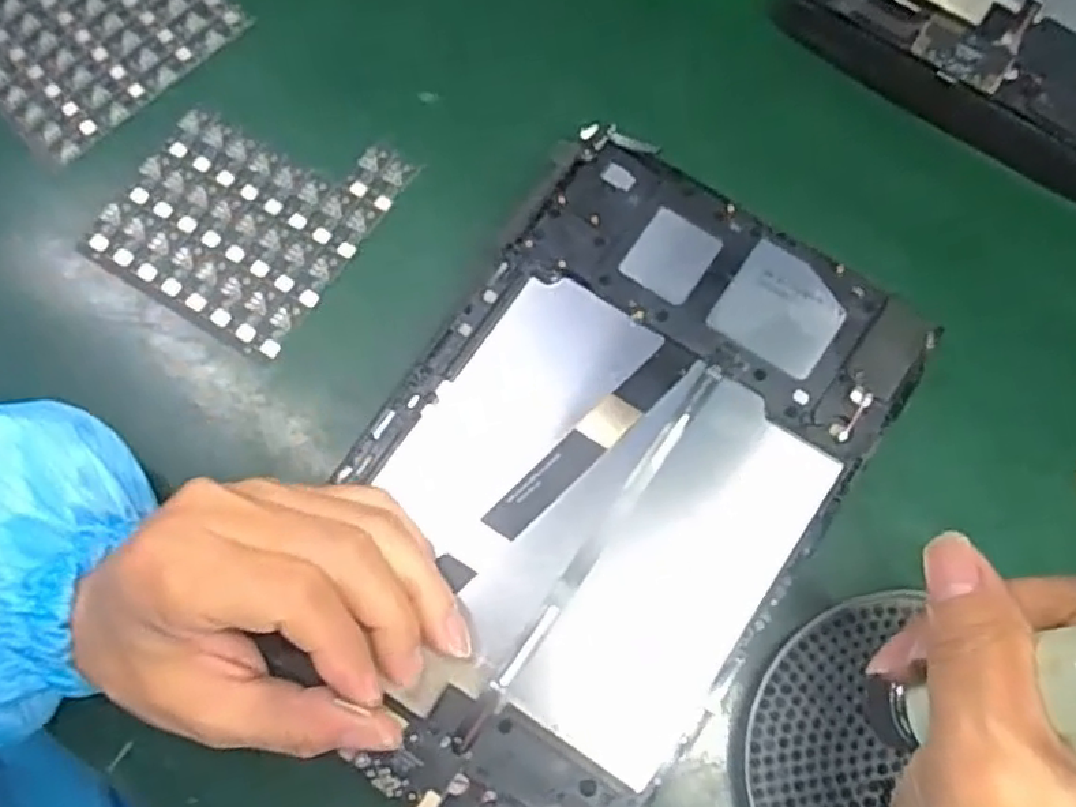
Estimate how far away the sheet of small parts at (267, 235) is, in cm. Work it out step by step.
Edges: (384, 148), (232, 347)
Actual span ≈ 10.1 cm
Span in pixels = sqrt((384 - 232)^2 + (347 - 148)^2) = 250 px
Focal length ≈ 880 px
Depth = focal length * actual span / span in pixels = 880 * 10.1 / 250 = 35.6 cm
